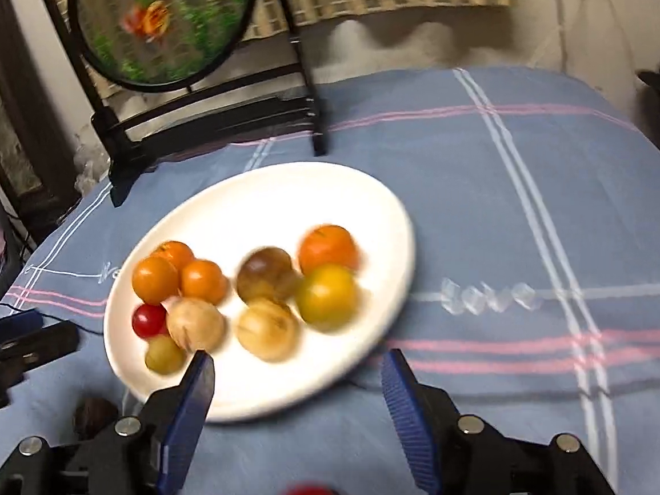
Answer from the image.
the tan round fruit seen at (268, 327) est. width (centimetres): 3.8
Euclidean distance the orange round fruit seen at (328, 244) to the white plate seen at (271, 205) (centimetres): 12.0
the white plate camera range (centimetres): 33.7
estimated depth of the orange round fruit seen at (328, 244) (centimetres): 23.6
